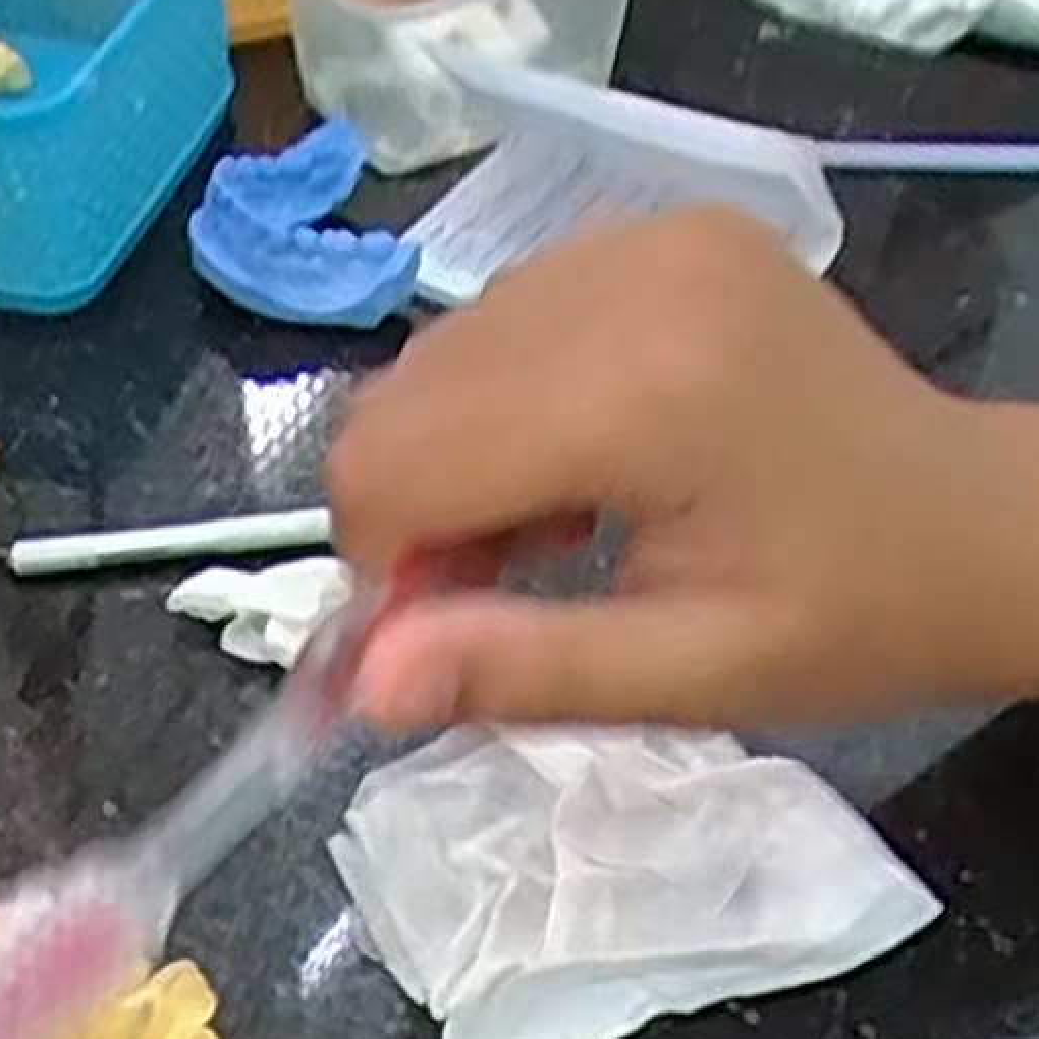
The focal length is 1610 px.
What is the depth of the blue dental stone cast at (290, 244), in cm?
44.4
